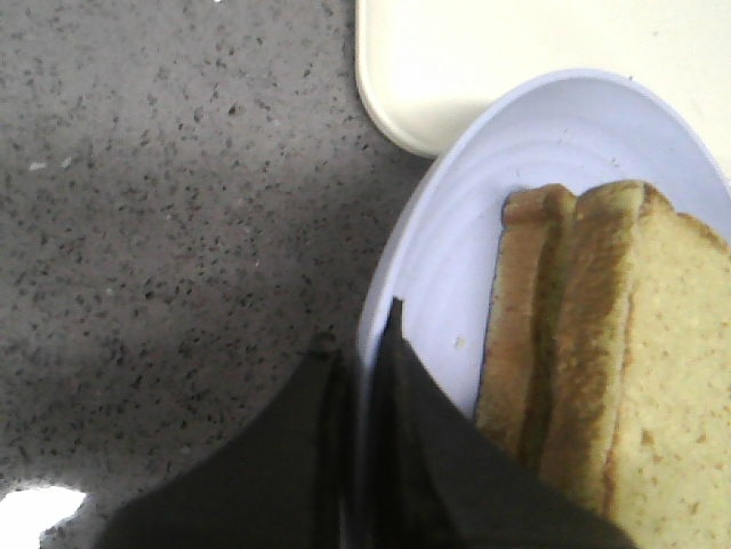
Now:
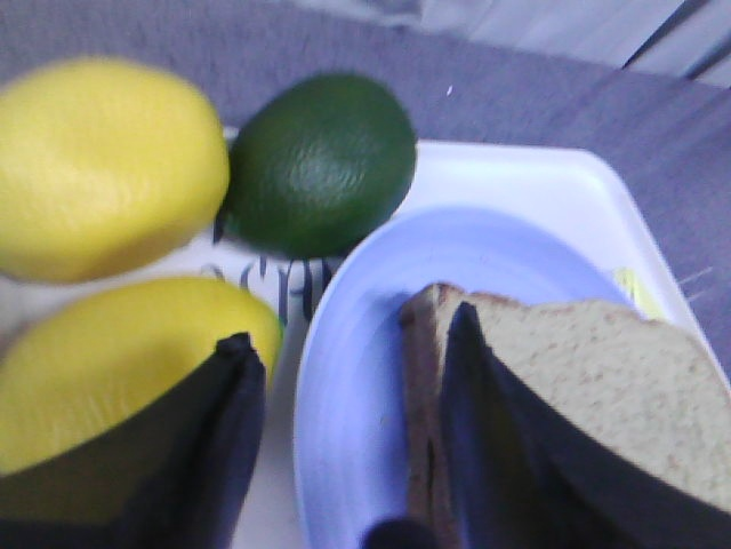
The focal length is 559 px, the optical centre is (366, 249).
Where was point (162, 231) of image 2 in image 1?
out of view
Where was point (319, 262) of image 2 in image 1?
out of view
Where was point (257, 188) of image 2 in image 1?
out of view
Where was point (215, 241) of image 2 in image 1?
out of view
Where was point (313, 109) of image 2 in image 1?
out of view
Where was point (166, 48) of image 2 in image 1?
out of view
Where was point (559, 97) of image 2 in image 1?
out of view
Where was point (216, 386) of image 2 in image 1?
on the gripper
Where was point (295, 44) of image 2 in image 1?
out of view
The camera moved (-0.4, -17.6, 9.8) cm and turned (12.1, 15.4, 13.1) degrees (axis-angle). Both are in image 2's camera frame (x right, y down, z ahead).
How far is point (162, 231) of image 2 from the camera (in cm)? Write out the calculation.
In image 1: out of view, so can't triangulate
Depth by eye ≈ 17.6 cm
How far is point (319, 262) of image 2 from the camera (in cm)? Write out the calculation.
In image 1: out of view, so can't triangulate
Depth by eye ≈ 25.6 cm
